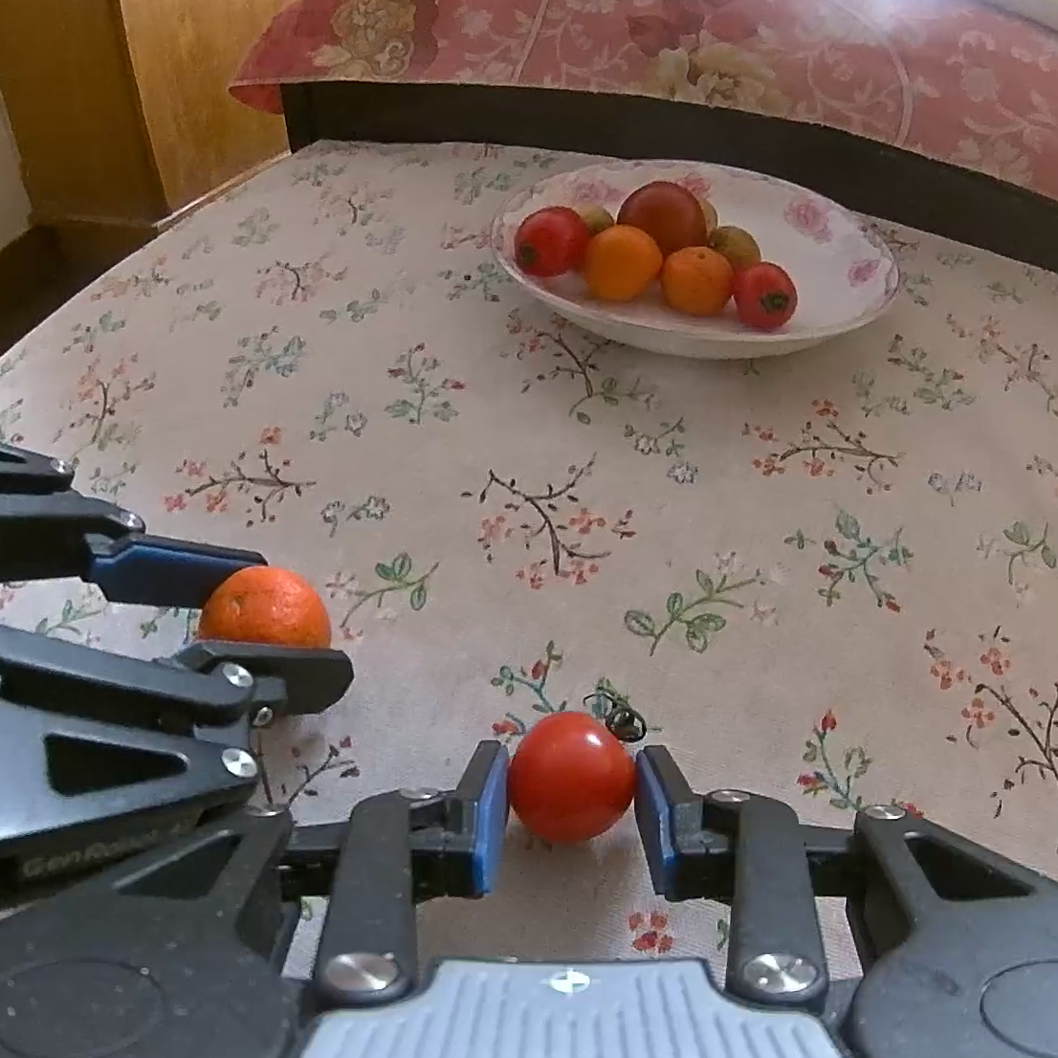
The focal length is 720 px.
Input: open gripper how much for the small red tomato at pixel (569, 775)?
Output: About 25mm
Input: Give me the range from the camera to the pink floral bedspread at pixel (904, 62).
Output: About 286mm
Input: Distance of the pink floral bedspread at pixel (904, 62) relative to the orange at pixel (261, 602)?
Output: About 422mm
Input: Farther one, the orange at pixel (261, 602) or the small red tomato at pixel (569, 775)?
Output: The orange
